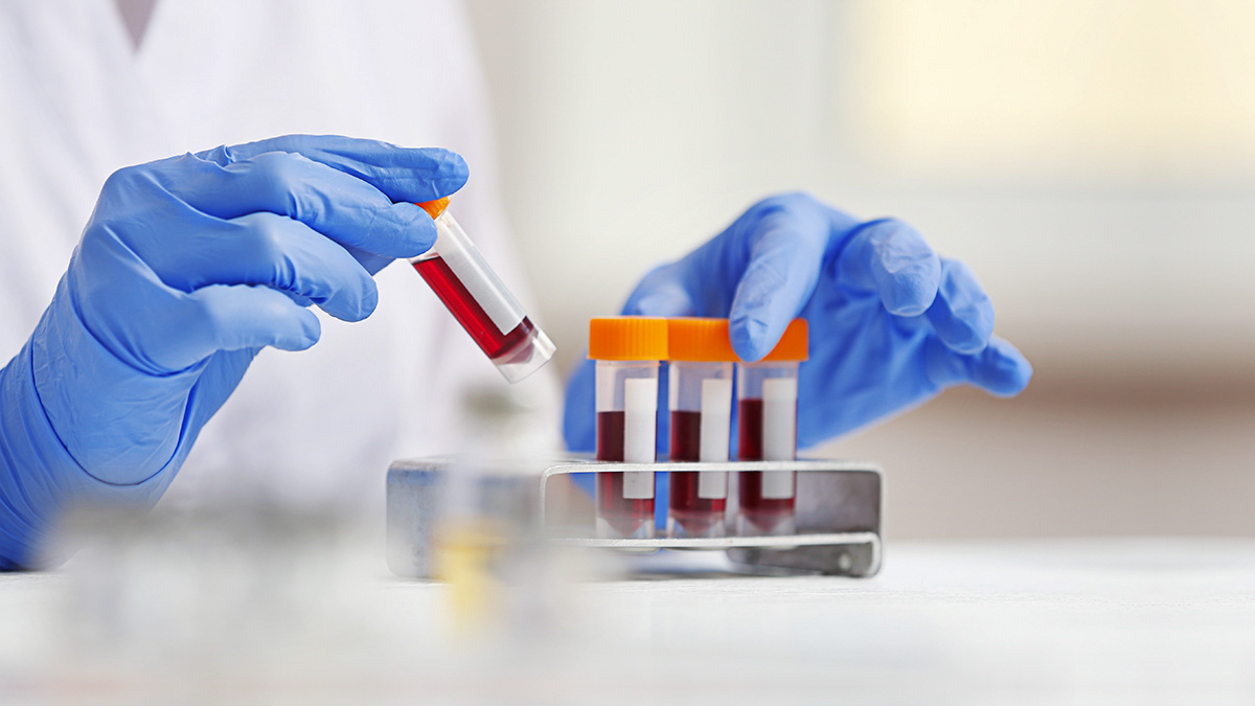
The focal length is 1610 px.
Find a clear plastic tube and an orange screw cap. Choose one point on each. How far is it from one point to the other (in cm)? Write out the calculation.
Clear plastic tube: at (481, 300), depth ≈ 54.6 cm
Orange screw cap: at (628, 338), depth ≈ 53.2 cm
Difference across the image ≈ 5.2 cm
Depth difference = 54.6 - 53.2 = 1.4 cm
Distance = √(difference across the image² + depth difference²) = √(5.2² + 1.4²) = 5.4 cm
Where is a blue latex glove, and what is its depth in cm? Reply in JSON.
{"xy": [846, 311], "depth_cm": 65.2}
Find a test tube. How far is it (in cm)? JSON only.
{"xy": [626, 419], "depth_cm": 54.1}
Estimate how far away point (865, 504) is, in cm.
55.8
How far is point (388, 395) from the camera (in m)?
0.756
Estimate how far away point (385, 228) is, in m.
0.518
